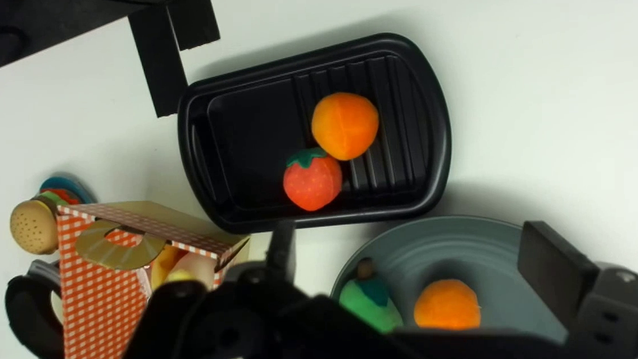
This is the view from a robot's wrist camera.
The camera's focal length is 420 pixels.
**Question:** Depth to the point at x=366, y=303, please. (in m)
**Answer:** 0.356m

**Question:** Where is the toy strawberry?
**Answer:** In the black tray

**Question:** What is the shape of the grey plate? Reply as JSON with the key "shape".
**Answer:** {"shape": "round"}

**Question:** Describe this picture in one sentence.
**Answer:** Seen from above past a dark gripper, a white surface holds a black tray and a grey plate with toy fruit on them, beside a red-and-white checked box and a toy burger.

